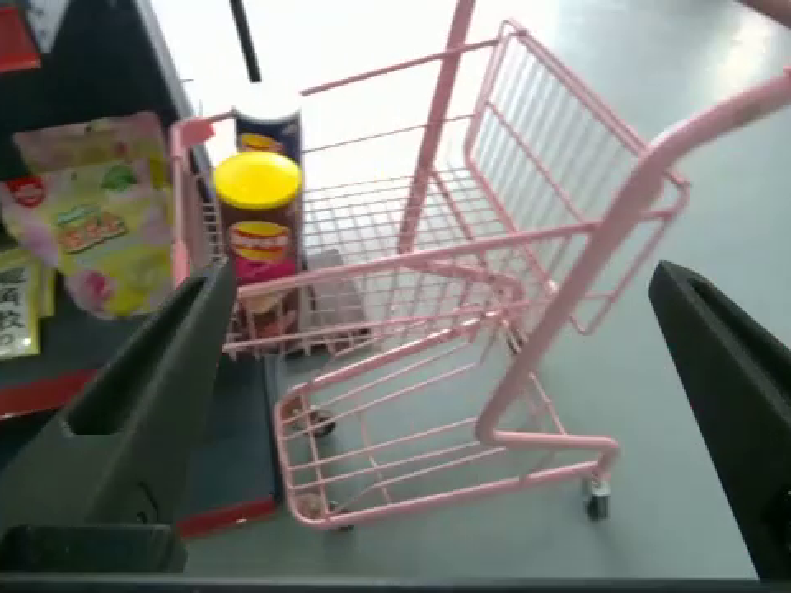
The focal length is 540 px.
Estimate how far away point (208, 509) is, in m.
0.94
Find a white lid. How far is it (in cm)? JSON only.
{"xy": [266, 101], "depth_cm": 50.6}
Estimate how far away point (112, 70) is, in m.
0.66
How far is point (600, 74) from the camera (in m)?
2.27
